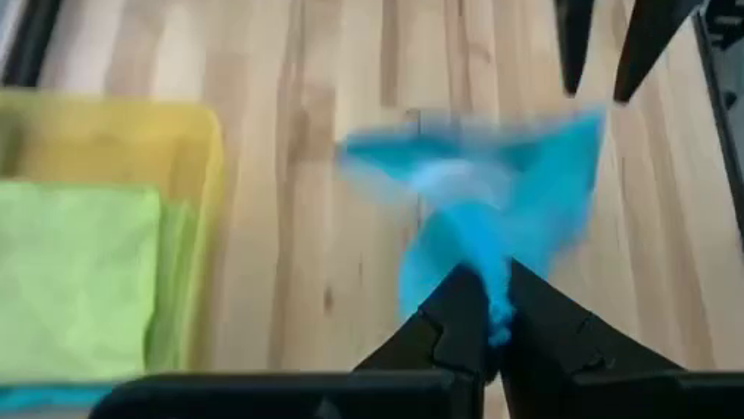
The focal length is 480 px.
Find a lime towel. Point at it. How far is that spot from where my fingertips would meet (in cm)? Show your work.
Where the fingertips would meet: at (489, 274), depth ≈ 11.0 cm
Lime towel: at (63, 238), depth ≈ 35.1 cm
Forward = object depth − fingertip depth = 35.1 − 11.0 = 24.1 cm
Right of the fingertips ≈ -29.4 cm
Down from the fingertips ≈ 1.6 cm
Distance = √(forward² + right² + down²) = √(24.1² + (-29.4)² + 1.6²) = 38.0 cm
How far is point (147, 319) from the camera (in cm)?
34.8
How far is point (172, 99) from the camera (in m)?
0.461
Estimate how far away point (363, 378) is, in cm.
3.5
